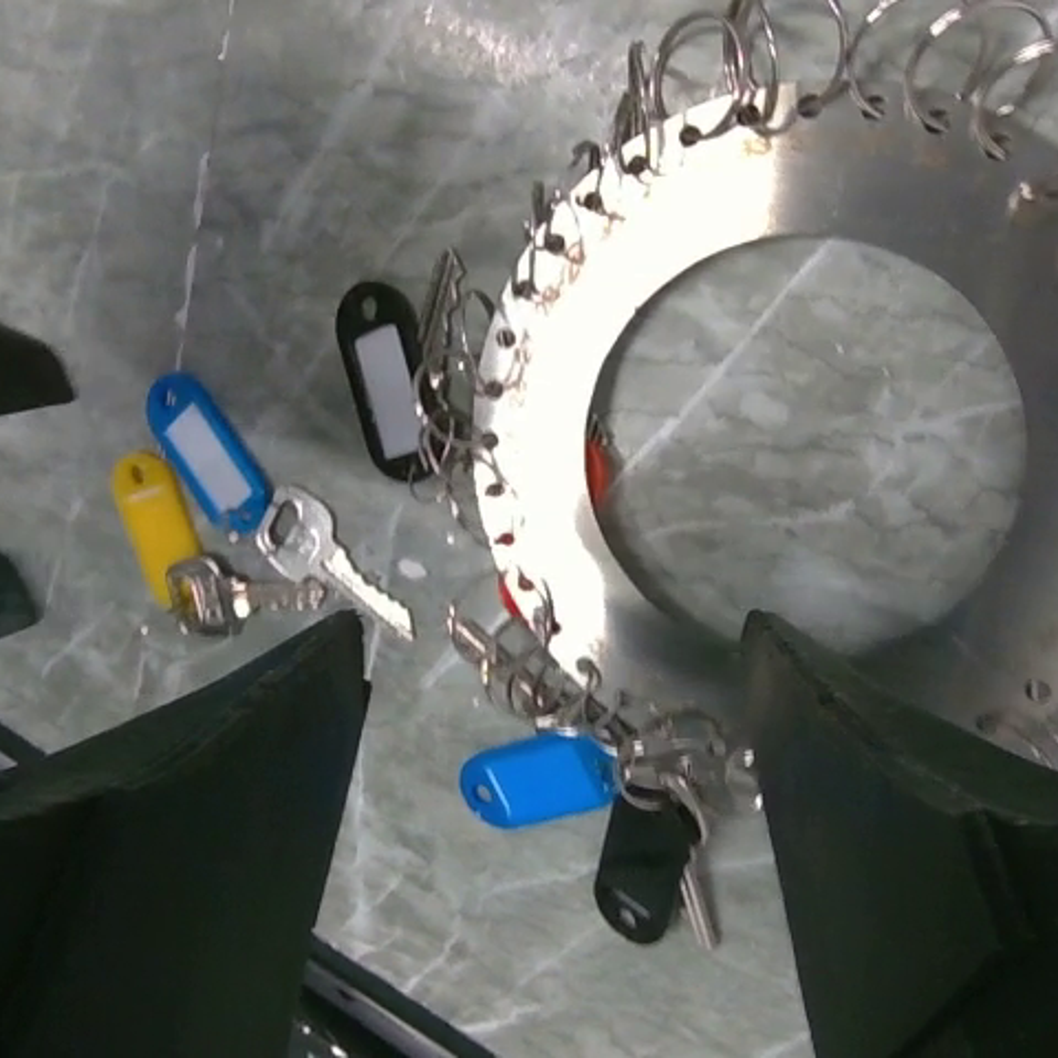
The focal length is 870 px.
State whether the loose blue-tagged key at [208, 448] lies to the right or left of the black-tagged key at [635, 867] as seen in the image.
left
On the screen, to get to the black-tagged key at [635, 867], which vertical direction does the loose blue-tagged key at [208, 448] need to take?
down
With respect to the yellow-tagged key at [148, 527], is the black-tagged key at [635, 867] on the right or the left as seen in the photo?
right
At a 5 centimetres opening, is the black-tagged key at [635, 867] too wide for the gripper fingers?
no
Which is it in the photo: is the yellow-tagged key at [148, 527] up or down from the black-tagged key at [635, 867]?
up
